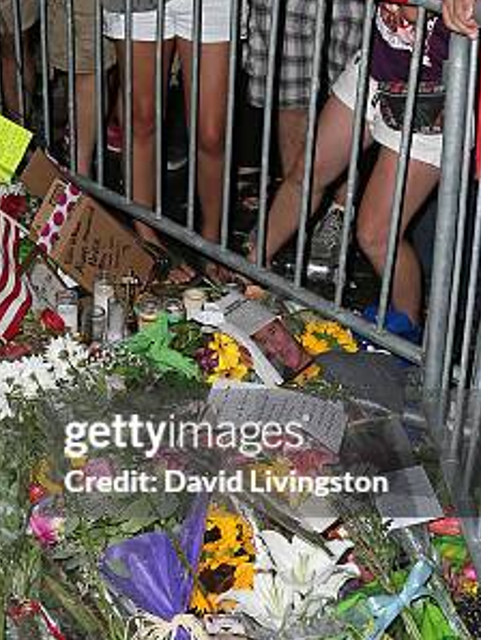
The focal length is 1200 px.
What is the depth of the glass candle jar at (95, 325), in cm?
354.3
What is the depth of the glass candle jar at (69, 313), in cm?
353.2
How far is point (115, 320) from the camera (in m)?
3.489
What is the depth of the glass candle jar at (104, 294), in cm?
357.4
